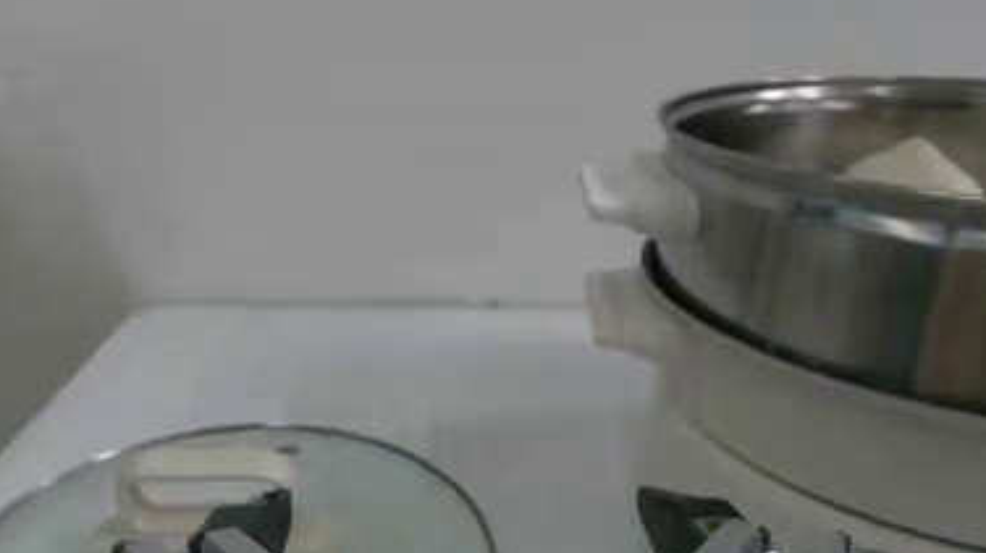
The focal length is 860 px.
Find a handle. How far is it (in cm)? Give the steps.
Pixel: (638, 197)
Edges: (586, 195), (696, 195)
Span in the image = 696 - 586 = 110 px
Actual span: about 4.7 cm
Depth = focal length * actual span / span in the image = 860 * 4.7 / 110 = 36.7 cm
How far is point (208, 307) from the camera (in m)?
0.77
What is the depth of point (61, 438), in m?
0.57
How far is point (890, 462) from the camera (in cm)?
31.1
